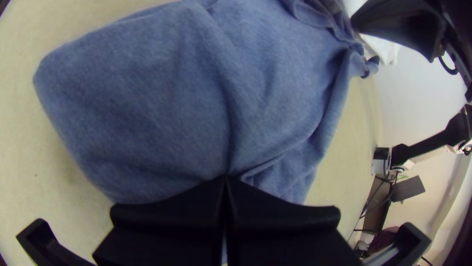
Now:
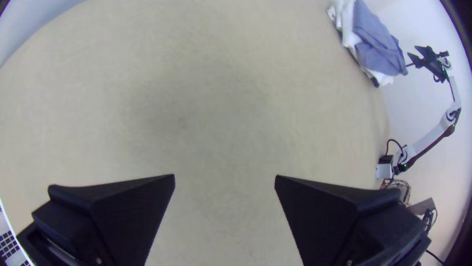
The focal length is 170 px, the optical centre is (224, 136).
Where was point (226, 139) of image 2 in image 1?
hidden
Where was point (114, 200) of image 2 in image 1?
on the gripper
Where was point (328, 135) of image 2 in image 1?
[336, 155]
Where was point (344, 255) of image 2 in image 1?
on the gripper
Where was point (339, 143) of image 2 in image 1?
[346, 158]
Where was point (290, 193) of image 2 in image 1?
on the gripper
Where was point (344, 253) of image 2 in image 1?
on the gripper
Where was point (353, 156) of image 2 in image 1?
[356, 165]
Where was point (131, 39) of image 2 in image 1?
out of view
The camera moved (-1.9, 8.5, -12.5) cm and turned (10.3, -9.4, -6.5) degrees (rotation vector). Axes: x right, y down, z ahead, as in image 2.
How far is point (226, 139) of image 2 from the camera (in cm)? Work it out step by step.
In image 1: hidden, so can't triangulate
Estimated depth ≈ 22.2 cm
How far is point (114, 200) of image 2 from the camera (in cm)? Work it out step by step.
In image 1: it moves with the camera, so can't triangulate
Estimated depth ≈ 4.9 cm
